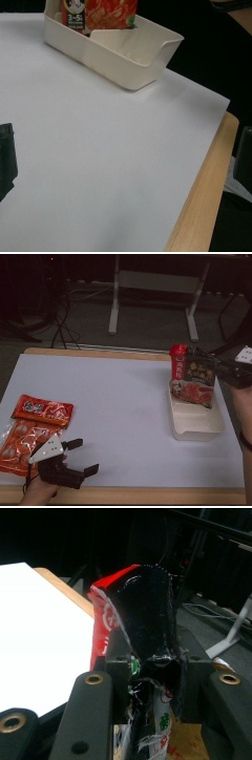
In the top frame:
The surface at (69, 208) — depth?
Looks like 18.0cm.
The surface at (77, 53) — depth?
Looks like 39.1cm.
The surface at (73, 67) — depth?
Looks like 38.4cm.
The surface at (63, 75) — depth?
Looks like 35.3cm.
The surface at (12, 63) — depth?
Looks like 32.4cm.
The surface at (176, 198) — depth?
Looks like 23.3cm.
